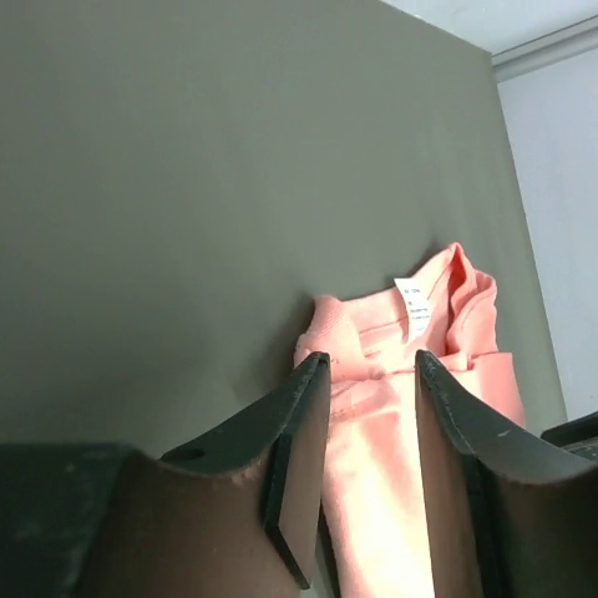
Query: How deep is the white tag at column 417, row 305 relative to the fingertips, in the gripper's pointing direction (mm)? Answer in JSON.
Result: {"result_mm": 89}
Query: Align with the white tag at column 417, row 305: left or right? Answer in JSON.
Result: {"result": "right"}
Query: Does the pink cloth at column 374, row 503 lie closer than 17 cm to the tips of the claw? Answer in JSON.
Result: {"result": true}
